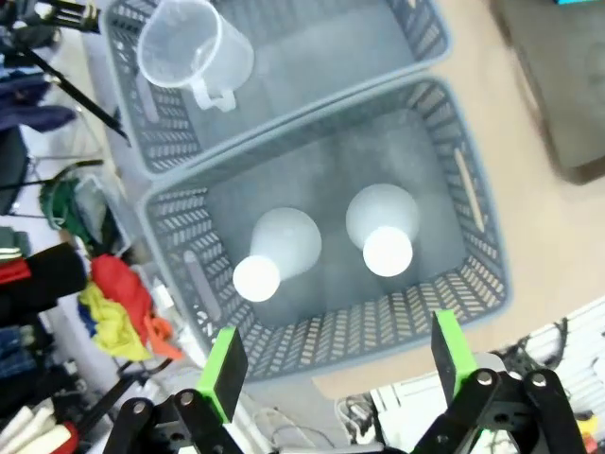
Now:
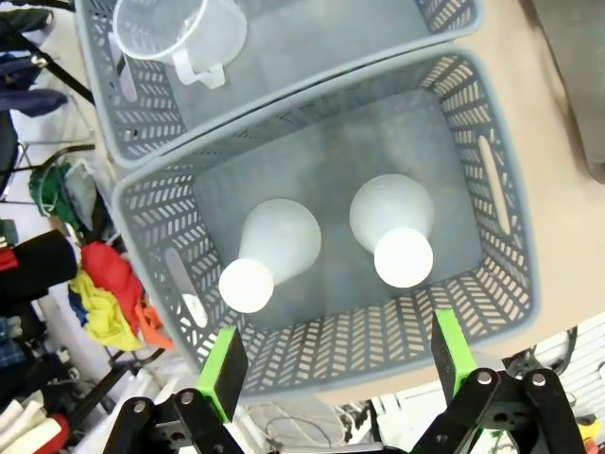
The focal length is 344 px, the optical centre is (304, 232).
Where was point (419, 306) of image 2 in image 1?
[408, 300]
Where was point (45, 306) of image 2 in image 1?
[53, 318]
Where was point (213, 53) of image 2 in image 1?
[225, 80]
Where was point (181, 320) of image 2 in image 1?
[198, 313]
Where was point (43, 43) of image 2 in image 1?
[52, 60]
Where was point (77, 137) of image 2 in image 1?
[85, 152]
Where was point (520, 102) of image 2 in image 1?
[497, 116]
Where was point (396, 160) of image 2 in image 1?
[386, 171]
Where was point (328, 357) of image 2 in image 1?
[328, 344]
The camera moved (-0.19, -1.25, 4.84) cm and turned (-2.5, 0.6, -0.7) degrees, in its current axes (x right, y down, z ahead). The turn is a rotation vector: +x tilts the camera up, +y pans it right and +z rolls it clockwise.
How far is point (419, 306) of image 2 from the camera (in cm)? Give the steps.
In image 1: (408, 300)
Lens distortion: too large to triangulate
Estimated depth ≈ 32.6 cm
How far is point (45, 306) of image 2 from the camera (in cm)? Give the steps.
In image 1: (53, 318)
Lens distortion: too large to triangulate
Estimated depth ≈ 171.3 cm
